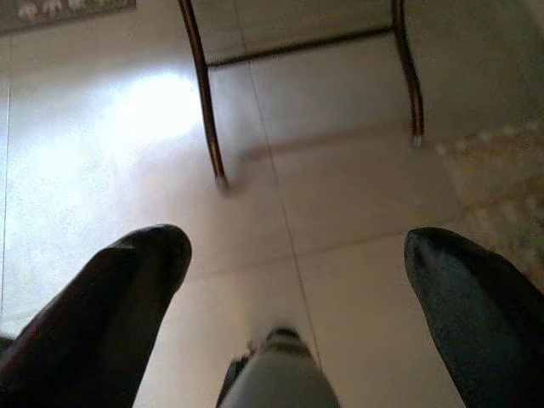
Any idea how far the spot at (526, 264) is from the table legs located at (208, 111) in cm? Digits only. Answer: 67.6
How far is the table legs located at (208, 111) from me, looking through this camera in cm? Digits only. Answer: 65.1
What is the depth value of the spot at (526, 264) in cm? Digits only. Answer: 65.0
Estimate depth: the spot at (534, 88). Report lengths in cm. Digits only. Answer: 74.9
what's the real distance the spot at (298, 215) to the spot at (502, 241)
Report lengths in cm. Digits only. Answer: 40.1
